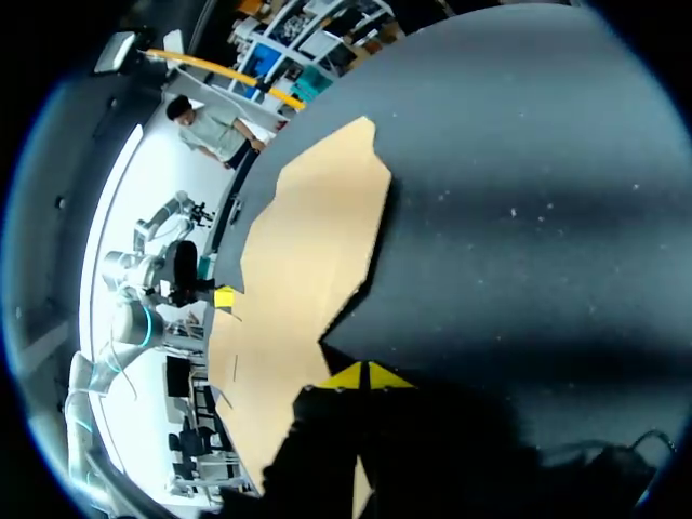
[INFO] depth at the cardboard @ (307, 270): 16.5cm.
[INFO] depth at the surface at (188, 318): 213.2cm.
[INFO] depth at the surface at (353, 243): 13.1cm.
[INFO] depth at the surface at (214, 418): 177.6cm.
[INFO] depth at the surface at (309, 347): 14.1cm.
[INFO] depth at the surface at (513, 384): 5.8cm.
